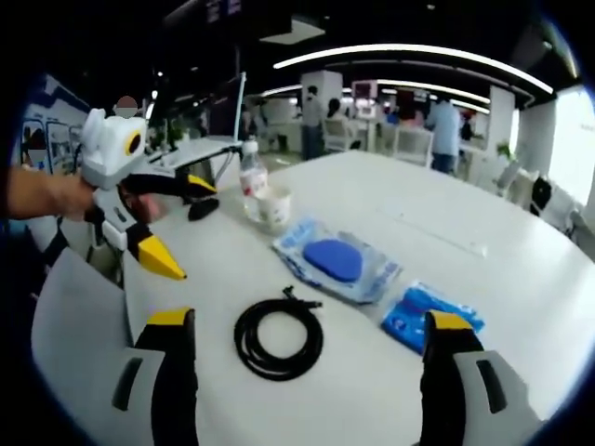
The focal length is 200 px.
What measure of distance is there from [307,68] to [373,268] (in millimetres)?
5757

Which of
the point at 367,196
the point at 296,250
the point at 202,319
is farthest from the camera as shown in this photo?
the point at 367,196

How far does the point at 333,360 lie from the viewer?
18.8cm

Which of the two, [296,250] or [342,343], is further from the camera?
[296,250]

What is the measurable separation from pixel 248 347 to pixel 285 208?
0.836 feet

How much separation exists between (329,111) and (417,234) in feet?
9.202

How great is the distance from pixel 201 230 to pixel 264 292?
25.0 centimetres

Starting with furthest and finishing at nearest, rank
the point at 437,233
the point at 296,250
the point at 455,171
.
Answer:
the point at 455,171
the point at 437,233
the point at 296,250

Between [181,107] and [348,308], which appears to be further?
[181,107]

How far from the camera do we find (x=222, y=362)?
0.593 ft

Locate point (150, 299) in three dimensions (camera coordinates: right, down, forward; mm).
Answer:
(-274, 129, 247)

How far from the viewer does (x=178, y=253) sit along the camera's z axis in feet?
1.157

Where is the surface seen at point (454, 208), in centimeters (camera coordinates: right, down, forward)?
(44.9, -5.4, 47.5)

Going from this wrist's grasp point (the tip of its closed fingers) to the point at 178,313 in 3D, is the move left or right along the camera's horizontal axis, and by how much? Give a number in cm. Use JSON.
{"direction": "left", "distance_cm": 7.9}

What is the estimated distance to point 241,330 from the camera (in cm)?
21.4

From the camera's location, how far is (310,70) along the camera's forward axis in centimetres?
404.6

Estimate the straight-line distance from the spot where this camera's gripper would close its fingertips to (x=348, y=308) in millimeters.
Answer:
143

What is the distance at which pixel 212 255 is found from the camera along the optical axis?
34.8 centimetres

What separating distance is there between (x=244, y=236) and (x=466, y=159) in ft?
10.424

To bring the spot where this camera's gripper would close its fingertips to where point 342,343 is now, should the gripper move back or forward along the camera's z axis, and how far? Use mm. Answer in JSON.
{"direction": "forward", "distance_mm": 80}

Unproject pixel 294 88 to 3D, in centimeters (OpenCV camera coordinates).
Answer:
(-33.7, -382.8, 451.2)

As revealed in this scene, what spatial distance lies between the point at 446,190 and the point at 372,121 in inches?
114.99

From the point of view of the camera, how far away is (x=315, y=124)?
3078 millimetres

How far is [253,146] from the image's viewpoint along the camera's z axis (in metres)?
0.371

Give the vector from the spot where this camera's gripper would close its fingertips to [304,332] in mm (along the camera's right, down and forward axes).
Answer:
(-14, 78, 95)

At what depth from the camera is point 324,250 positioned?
0.336 metres

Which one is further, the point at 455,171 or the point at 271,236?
the point at 455,171
